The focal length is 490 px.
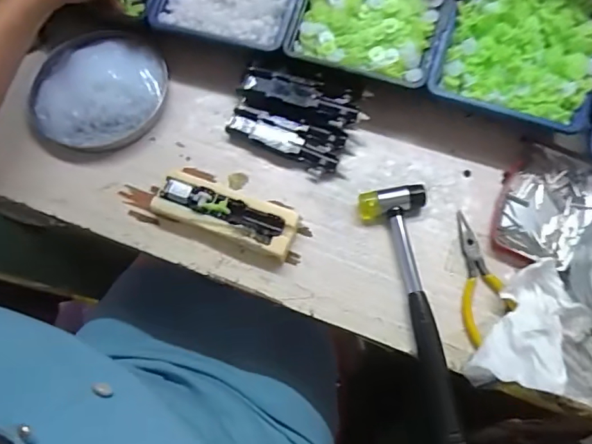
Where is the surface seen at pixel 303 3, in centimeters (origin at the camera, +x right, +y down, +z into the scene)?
(0.8, -22.1, 49.9)

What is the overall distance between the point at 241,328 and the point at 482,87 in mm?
378

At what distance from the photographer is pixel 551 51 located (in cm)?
46.4

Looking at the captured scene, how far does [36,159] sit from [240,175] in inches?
8.64

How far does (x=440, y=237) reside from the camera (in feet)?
1.554

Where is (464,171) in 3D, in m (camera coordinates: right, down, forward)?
(0.168, -0.050, 0.494)

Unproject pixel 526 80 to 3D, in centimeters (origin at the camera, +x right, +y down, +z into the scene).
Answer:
(21.5, -13.2, 46.0)

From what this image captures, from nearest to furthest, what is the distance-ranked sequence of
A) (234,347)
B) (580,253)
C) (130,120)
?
(580,253) < (130,120) < (234,347)

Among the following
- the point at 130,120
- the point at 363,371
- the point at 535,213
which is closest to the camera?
the point at 535,213

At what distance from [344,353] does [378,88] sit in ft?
1.932

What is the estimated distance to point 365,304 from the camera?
0.454 meters

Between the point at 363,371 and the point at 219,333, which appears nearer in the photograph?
the point at 219,333

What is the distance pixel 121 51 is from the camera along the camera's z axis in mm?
544

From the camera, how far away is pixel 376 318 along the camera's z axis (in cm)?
44.9

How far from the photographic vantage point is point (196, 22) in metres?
0.508

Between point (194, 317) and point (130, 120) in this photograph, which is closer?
point (130, 120)

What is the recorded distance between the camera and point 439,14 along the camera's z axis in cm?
48.2

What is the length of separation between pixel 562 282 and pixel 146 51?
48.4 centimetres

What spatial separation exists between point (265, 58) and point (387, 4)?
12.9 centimetres

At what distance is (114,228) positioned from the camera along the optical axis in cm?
48.5

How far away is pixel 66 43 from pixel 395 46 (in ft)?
1.190

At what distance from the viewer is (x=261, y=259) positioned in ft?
1.539
